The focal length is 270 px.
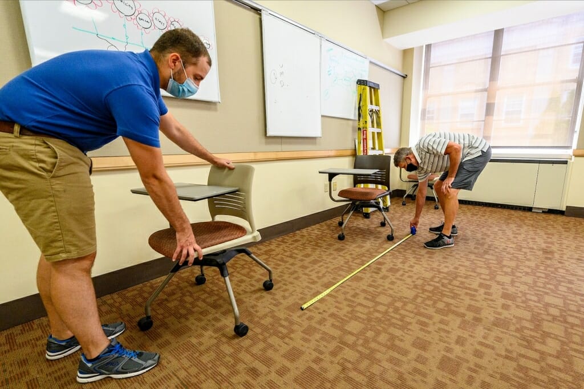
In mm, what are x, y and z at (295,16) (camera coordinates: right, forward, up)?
(31, 2656, 1758)

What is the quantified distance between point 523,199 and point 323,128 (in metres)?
3.05

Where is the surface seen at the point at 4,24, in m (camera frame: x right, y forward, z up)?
(-1.41, 1.32, 0.84)

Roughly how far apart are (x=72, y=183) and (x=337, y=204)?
298cm

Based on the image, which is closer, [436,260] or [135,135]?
[135,135]

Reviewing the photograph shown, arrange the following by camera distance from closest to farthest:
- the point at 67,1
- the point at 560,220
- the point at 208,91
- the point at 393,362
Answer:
the point at 393,362
the point at 67,1
the point at 208,91
the point at 560,220

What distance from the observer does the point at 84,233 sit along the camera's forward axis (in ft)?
3.31

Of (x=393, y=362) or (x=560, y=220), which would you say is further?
(x=560, y=220)

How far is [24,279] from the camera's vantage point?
1.48 metres

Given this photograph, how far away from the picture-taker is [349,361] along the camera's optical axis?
3.90 ft

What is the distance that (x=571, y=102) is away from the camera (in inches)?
144

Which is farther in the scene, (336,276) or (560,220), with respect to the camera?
(560,220)

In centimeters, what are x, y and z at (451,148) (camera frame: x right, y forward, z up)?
(136, 230, 39)

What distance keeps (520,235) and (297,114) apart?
265cm

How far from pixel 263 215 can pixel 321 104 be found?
1.48m

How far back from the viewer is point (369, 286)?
181 cm

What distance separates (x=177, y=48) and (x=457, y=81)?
479 centimetres

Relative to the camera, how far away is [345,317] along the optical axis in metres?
1.49

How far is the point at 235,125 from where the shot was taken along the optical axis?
91.7 inches

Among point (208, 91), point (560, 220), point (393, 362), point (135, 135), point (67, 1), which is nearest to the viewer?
point (135, 135)

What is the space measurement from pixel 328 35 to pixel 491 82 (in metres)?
2.84

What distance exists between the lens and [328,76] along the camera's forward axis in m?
3.16

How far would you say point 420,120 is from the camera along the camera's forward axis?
16.0ft
